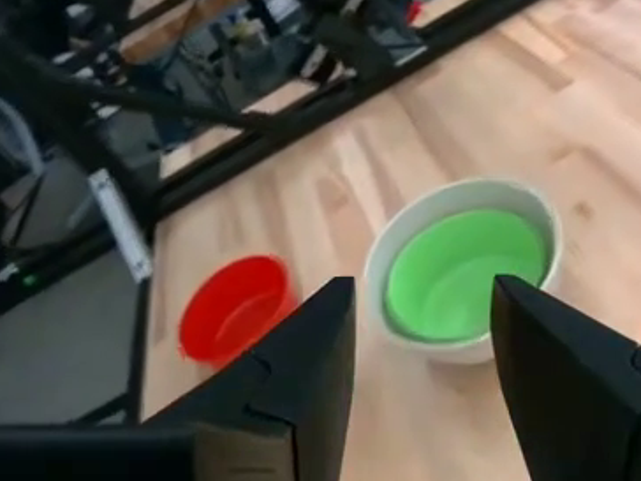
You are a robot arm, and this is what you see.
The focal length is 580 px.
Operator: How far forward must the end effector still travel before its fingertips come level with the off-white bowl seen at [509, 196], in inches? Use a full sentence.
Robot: Along the gripper's pointing direction, the off-white bowl seen at [509, 196] lies ahead of the fingertips by 12.1in.
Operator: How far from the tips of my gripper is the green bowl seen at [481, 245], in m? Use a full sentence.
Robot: The separation between the fingertips and the green bowl seen at [481, 245] measures 0.351m.
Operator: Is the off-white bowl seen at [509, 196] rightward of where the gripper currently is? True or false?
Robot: True
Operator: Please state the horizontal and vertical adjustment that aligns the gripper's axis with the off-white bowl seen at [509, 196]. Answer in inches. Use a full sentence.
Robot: In gripper coordinates, pointing the fingers straight at the off-white bowl seen at [509, 196] calls for a shift of 3.3in to the right and 3.3in down.
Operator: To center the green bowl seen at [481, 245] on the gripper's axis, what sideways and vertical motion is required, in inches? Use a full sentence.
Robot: The sideways and vertical offset from the gripper's axis to the green bowl seen at [481, 245] is 2.7in to the right and 5.0in down.
